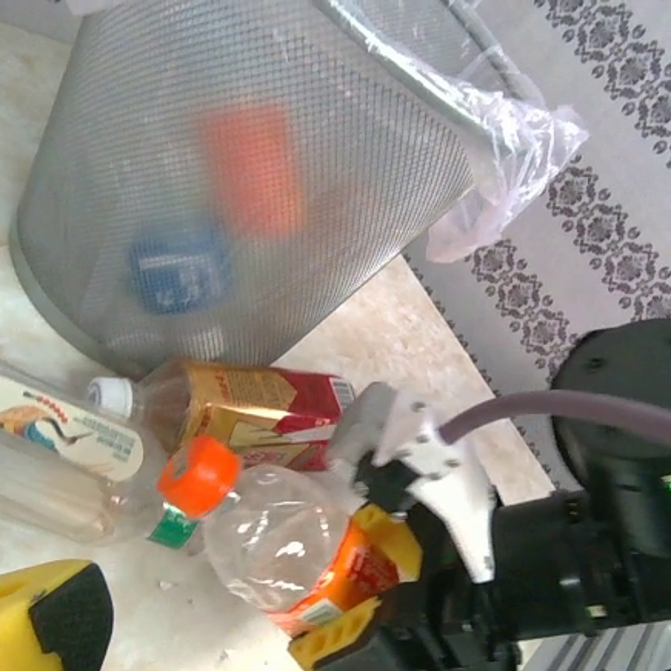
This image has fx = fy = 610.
Would swinging the camera right bring the orange cap near (199,470) closer to the middle of the image?
Answer:
no
Seen from the wrist camera, if the arm fetches the orange cap near (199,470) and brings it back to the gripper's starting point, is the trip out a move to the left?
Answer:
yes
If they were exactly equal in size, which would fill less of the frame: the orange cap near (199,470) or the brown-label bottle near (260,416)?
Answer:
the brown-label bottle
